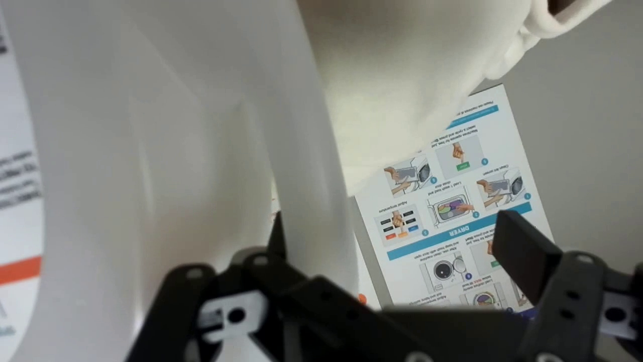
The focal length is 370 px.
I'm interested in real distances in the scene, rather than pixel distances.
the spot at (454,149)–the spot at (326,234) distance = 31.4in
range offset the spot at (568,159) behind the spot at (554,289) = 30.5in
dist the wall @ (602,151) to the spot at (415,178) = 17.4in
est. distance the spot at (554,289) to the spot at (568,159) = 36.9in
